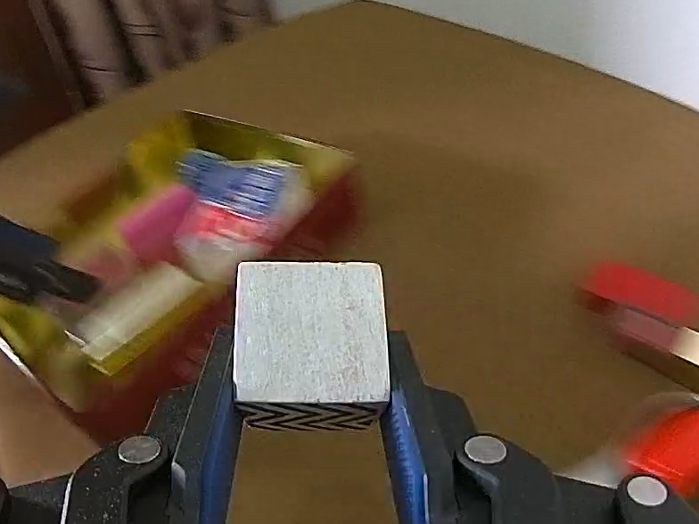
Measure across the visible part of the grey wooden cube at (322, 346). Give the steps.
Physical size ≈ 3.2 cm
Edge pixels: (234, 346), (388, 346)
Size in pixels = 388 - 234 = 154 px
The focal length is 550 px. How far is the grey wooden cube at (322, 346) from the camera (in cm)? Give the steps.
Distance = focal length · physical size / size in pixels = 550 · 3.2 / 154 = 11.4 cm
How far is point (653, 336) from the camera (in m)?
0.221
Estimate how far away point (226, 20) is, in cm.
103.4
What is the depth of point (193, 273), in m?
0.315
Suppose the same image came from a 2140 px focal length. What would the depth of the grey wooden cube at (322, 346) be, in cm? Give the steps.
Distance = focal length · physical size / size in pixels = 2140 · 3.2 / 154 = 44.5 cm
